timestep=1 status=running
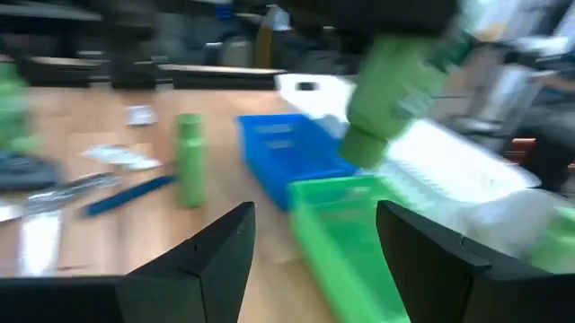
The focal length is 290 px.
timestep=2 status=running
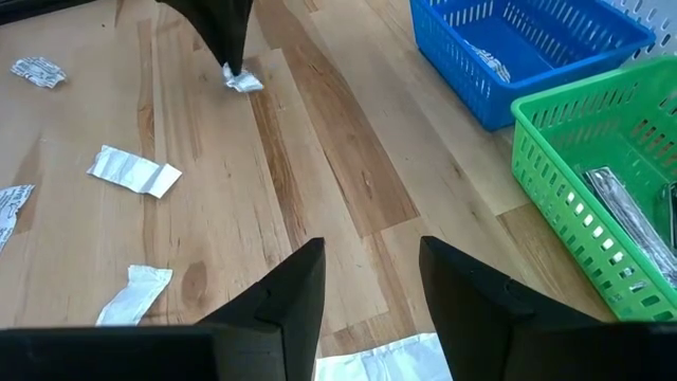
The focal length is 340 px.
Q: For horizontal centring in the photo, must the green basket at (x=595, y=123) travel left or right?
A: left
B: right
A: A
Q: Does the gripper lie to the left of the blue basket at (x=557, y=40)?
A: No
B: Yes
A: B
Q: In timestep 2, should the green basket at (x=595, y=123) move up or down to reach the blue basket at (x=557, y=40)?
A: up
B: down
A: A
